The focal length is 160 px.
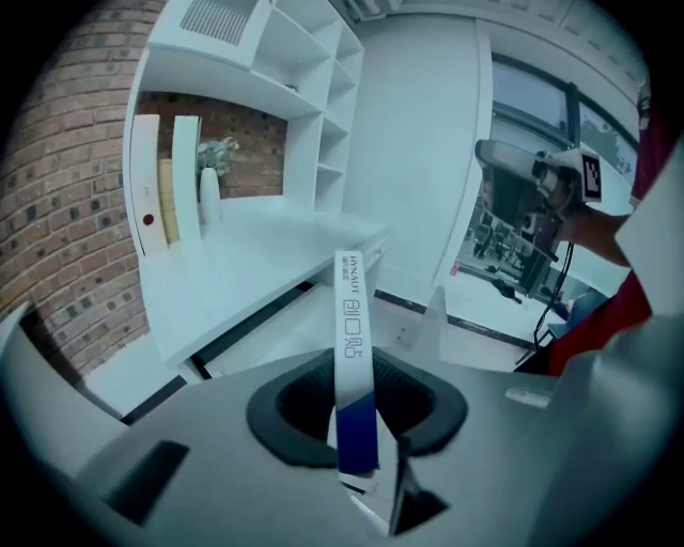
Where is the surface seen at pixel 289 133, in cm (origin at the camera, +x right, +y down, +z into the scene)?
(-29.6, -73.0, 66.7)

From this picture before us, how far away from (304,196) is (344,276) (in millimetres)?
784

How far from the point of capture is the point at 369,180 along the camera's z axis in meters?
1.10

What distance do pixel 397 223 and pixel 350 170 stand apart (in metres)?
0.55

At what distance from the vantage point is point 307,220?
64.5 cm

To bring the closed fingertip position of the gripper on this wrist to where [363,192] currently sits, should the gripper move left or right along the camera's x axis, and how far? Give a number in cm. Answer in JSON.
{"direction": "right", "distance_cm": 13.1}

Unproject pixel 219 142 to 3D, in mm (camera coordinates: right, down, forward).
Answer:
(-438, -451, 385)

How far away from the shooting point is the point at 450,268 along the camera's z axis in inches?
43.94

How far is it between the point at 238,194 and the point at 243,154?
0.659 ft

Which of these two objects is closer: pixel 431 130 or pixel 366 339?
pixel 366 339

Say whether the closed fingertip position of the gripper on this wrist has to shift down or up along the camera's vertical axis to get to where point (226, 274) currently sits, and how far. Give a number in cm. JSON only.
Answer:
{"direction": "up", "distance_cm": 5.0}

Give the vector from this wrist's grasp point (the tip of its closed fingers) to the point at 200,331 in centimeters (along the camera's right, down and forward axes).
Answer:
(-18.2, 1.8, 3.8)

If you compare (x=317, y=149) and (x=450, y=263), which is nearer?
(x=317, y=149)

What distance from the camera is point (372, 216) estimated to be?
120.1 centimetres

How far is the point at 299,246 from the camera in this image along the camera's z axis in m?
0.40

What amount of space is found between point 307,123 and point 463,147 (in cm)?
97.8

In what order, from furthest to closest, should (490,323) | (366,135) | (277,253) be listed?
(490,323) > (366,135) > (277,253)

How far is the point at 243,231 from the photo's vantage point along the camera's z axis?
44.8cm

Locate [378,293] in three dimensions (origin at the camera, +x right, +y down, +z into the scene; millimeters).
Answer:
(299, 193, 1427)

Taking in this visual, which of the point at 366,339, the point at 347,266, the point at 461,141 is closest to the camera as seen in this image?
the point at 366,339

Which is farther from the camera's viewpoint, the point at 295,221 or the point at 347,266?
the point at 295,221

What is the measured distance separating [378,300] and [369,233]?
92.5 cm

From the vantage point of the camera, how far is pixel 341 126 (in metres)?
0.70

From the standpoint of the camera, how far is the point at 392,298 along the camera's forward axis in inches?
54.97

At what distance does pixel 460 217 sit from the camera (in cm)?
95.5

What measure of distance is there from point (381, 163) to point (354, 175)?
8.61 inches

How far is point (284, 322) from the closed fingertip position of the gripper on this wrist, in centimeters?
27.7
